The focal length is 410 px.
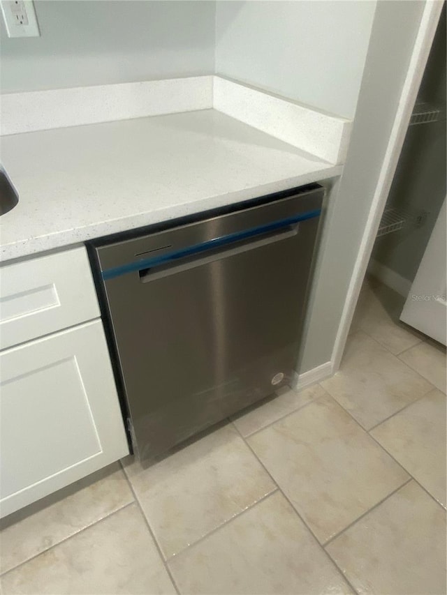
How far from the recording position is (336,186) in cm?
116

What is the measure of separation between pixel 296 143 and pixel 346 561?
1229 millimetres

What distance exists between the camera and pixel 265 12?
3.88 feet

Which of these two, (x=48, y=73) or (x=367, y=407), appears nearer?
(x=48, y=73)

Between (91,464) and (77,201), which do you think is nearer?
(77,201)

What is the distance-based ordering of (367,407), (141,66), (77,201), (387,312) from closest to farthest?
(77,201), (141,66), (367,407), (387,312)

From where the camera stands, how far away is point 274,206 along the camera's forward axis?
3.40 feet

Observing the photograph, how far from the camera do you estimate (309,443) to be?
4.91 ft

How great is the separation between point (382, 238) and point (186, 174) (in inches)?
61.4

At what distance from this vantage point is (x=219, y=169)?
106 cm

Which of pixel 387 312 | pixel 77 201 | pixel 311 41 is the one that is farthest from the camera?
pixel 387 312

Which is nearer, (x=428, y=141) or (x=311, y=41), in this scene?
(x=311, y=41)

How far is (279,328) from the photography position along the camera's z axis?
1.34 meters

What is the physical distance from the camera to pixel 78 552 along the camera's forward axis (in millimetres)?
1201

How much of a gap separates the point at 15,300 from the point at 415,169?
186cm

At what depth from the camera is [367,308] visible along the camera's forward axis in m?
2.13

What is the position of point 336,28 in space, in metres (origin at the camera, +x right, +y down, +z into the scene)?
(0.27, -0.65, 0.99)

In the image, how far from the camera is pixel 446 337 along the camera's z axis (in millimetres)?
1804

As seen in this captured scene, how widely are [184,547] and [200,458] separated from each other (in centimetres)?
29

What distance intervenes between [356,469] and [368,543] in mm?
238

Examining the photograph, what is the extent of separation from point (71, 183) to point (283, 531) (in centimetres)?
116

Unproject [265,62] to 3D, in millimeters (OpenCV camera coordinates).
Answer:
(129, -718, 1250)

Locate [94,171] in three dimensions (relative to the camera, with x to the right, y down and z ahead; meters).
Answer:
(-0.33, -0.32, 1.04)
